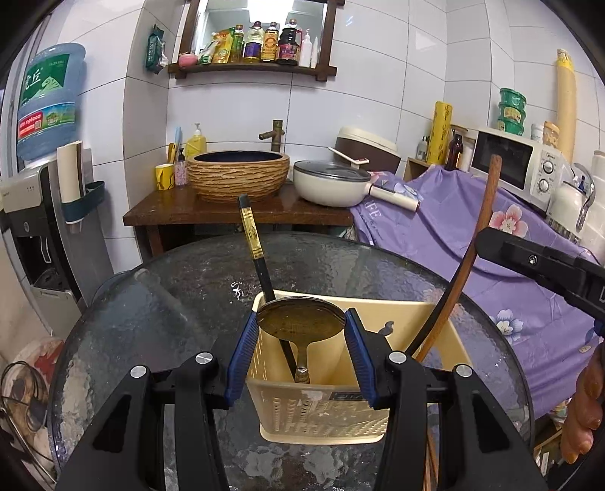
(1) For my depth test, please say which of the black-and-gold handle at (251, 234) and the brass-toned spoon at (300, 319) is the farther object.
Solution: black-and-gold handle
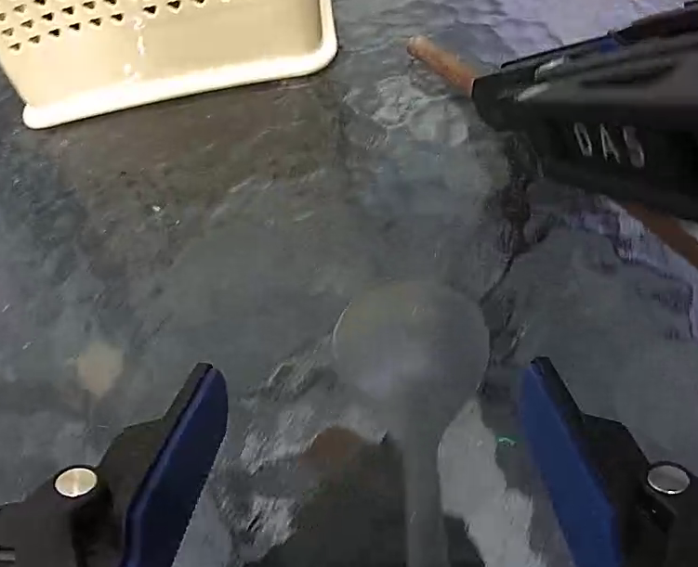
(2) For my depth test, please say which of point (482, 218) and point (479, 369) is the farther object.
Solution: point (482, 218)
